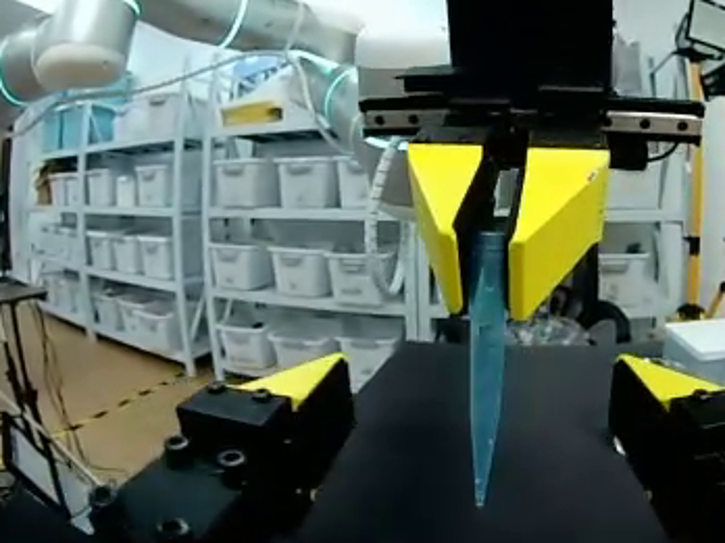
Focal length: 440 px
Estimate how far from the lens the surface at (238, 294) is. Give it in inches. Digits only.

88.3

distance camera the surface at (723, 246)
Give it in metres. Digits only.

1.737

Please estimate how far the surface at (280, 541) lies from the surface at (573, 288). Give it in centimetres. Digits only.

150.2

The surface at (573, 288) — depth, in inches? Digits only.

59.2

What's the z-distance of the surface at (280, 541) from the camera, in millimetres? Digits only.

272

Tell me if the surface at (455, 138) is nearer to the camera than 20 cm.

Yes

